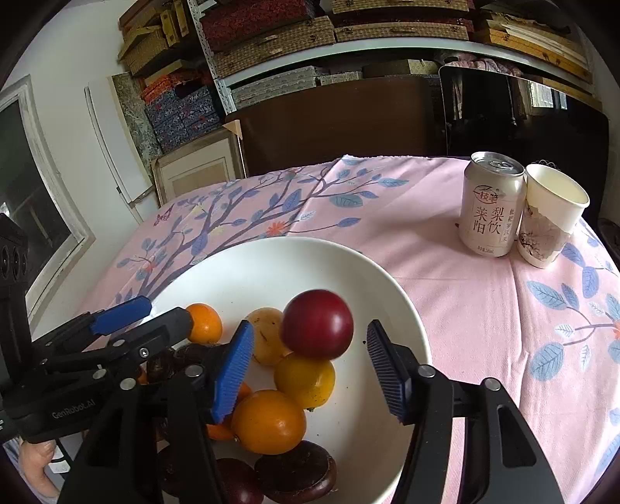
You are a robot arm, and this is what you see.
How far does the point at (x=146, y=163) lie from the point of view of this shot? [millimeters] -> 1099
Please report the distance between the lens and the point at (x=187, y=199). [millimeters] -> 475
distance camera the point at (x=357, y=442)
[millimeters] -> 110
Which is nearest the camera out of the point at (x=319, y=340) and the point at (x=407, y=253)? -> point at (x=319, y=340)
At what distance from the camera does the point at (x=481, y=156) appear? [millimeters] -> 161
